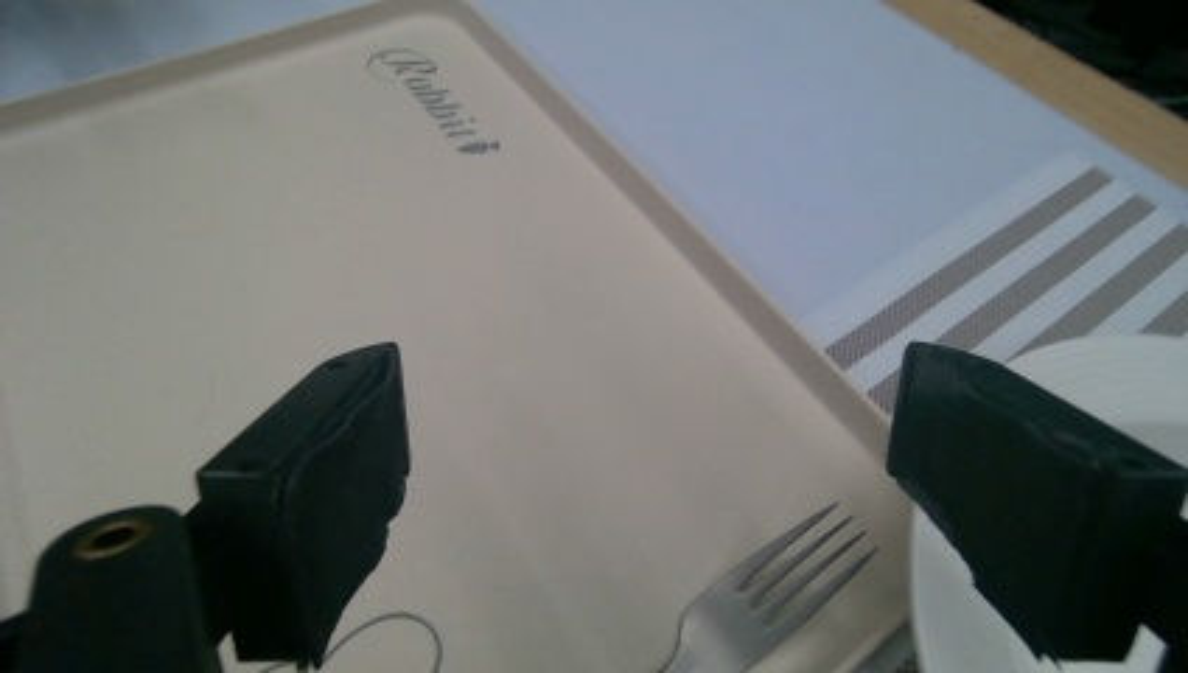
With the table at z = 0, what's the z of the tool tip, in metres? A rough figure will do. 0.10 metres
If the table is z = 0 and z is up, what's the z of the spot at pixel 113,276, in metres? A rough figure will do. 0.00 metres
